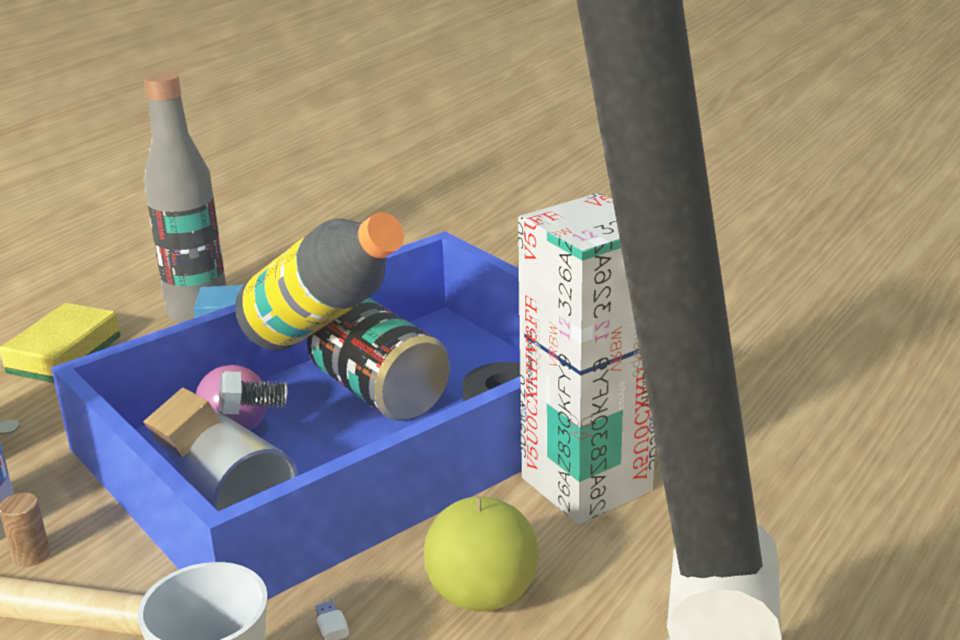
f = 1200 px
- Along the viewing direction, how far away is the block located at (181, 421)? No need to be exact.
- 85 cm.
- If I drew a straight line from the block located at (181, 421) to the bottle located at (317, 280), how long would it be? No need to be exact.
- 14 cm.
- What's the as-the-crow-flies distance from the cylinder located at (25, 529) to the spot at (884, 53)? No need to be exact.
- 150 cm.
